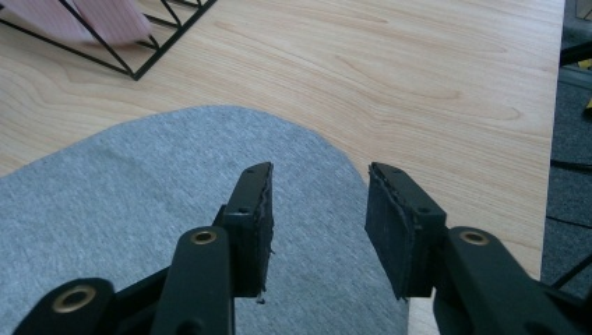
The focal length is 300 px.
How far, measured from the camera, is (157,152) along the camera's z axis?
20.1cm

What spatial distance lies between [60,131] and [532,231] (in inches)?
12.54

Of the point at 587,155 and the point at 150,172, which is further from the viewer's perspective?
the point at 587,155

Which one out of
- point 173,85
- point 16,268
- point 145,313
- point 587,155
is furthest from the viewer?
point 587,155

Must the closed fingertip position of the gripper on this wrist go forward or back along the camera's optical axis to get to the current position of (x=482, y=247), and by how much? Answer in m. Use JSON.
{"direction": "back", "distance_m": 0.049}

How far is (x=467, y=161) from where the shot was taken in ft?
0.64

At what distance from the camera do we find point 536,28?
253 mm

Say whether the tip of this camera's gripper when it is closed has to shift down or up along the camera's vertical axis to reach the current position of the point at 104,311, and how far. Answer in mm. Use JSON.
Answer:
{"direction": "down", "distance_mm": 19}

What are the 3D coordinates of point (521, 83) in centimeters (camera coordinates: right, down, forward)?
(17.0, -6.3, 22.6)

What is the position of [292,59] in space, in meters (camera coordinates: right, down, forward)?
(-0.002, -0.088, 0.246)

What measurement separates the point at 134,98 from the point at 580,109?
124.1cm

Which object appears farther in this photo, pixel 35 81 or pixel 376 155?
pixel 35 81

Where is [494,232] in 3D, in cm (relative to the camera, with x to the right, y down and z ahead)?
(11.5, 3.8, 17.4)

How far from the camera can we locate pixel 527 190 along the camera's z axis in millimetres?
185

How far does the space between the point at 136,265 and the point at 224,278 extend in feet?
0.46

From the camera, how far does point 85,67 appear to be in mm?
251

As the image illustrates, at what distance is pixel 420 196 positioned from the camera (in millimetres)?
78

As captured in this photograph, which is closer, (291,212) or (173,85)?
(291,212)

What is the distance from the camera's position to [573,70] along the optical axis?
3.295ft

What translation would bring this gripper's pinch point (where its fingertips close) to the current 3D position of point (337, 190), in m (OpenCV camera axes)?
(0.017, 0.008, 0.075)

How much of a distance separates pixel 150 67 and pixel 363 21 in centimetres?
18.5

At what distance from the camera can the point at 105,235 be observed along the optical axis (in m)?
0.18

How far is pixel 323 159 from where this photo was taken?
196 mm

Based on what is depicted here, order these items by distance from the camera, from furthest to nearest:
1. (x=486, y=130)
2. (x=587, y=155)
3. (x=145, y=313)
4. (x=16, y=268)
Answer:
(x=587, y=155), (x=486, y=130), (x=16, y=268), (x=145, y=313)

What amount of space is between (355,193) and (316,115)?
2.62 inches

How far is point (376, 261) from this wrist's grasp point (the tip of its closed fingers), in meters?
0.08

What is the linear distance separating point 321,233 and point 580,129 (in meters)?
1.14
